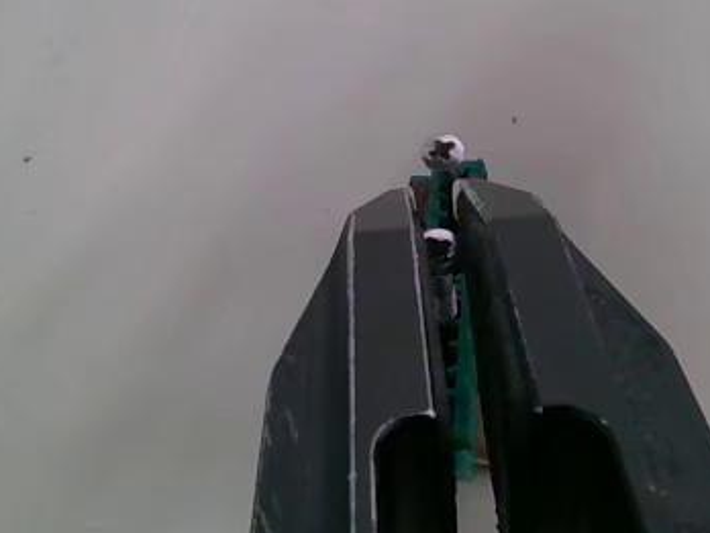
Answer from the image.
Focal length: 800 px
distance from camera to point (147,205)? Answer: The camera is 135 mm from point (147,205).
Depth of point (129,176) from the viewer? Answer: Close to 138 mm.
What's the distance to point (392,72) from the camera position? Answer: Approximately 141 mm.
